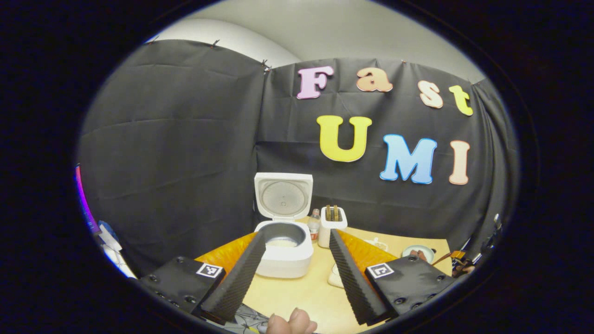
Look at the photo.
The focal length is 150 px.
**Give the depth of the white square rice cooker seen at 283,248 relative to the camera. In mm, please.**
Approx. 459 mm.

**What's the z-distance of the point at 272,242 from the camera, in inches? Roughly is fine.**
Approx. 25 in.

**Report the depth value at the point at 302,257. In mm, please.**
Approx. 417 mm.

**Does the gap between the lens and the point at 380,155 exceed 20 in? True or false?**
True.

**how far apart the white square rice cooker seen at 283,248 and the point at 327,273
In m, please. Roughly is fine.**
Approx. 0.27 m.

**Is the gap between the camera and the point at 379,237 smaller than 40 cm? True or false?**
False.

